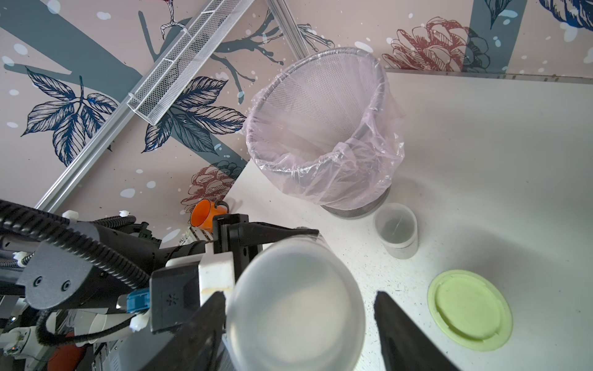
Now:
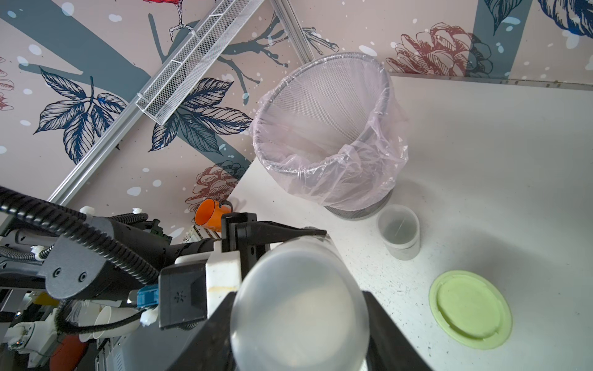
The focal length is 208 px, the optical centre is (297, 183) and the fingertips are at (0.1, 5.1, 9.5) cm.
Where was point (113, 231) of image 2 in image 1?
[99, 236]
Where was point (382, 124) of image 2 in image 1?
[377, 121]
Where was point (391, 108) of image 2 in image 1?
[386, 104]
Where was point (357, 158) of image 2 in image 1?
[352, 156]
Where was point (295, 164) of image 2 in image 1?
[288, 163]
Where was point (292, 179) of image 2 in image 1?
[286, 178]
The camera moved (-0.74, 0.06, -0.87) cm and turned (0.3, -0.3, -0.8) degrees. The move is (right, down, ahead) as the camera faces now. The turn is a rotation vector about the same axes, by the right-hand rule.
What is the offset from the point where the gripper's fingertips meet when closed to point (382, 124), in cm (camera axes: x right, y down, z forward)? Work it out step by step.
Match in image 1: (377, 121)
Lens distortion: small
With the camera's turn undone = (377, 121) rotated by (-0.3, 0.3, 0.8) degrees = (379, 123)
Shift in x = 379 - 382 = -3 px, too small to triangulate
Estimated depth: about 26.9 cm
Right of the camera: about 11.0 cm
Down from the camera: about -7.1 cm
Offset = (right, down, depth) - fingertips = (11.0, -7.1, 26.9) - (0.1, 5.1, 9.5) = (10.9, -12.2, 17.4) cm
Would the fingertips close on that exact spot? no
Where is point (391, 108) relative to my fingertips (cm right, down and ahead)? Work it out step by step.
Match in image 1: (386, 104)
Lens distortion: small
With the camera's turn undone = (386, 104) rotated by (-0.3, 0.3, 0.8) degrees = (388, 106)
Shift in x = 388 - 391 = -3 px, too small to triangulate
Estimated depth: about 28.0 cm
Right of the camera: about 12.6 cm
Down from the camera: about -9.4 cm
Offset = (right, down, depth) - fingertips = (12.6, -9.4, 28.0) - (0.1, 5.1, 9.5) = (12.5, -14.5, 18.5) cm
Would the fingertips close on that exact spot? no
